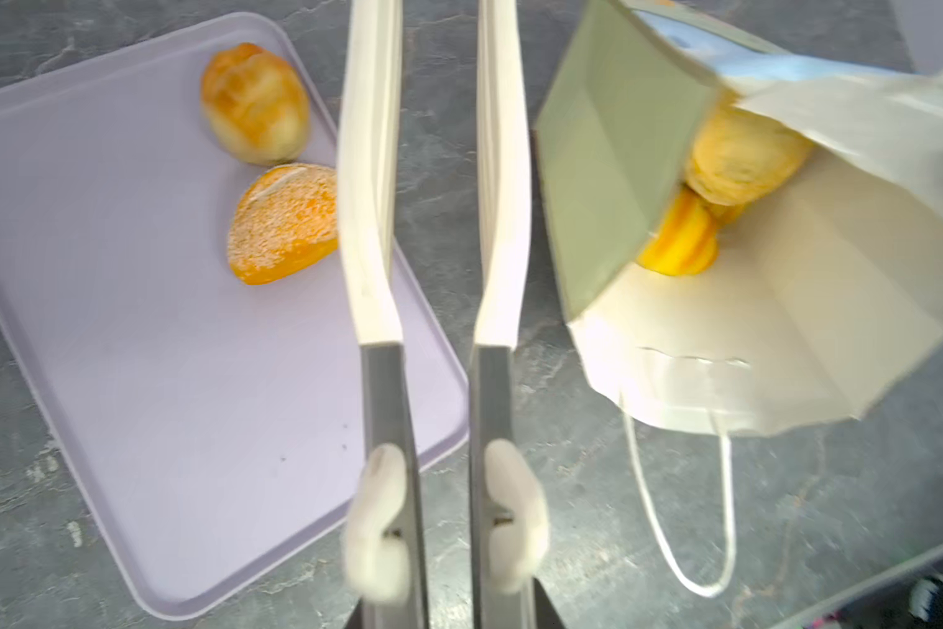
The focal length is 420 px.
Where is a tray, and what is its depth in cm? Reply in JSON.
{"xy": [194, 377], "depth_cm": 31.3}
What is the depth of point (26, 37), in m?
0.327
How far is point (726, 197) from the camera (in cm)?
32.6
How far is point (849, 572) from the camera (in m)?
0.398
